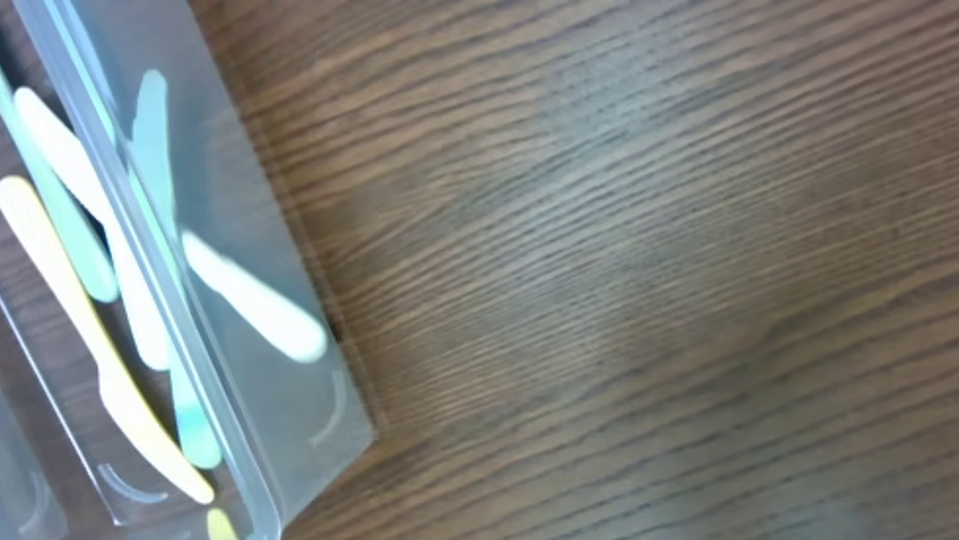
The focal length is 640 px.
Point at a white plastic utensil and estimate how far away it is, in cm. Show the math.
Position in the image: (138, 423)
Endpoints: (0, 183), (184, 491)
Apparent size = √((184 - 0)² + (491 - 183)²) = 359 px
Real size ≈ 16.6 cm
Distance from the camera = focal length · real size / apparent size = 640 · 16.6 / 359 = 29.6 cm
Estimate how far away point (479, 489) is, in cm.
29.0
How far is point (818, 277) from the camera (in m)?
0.247
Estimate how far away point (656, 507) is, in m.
0.277
